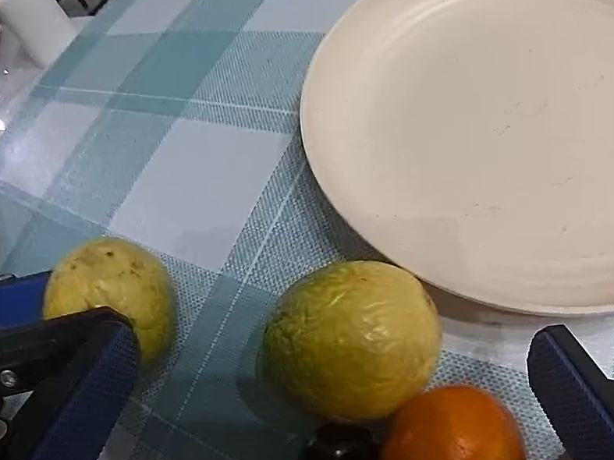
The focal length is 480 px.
Q: Across, is the greener fruit at (351,340) bigger than 3 centimeters? Return JSON.
A: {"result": true}
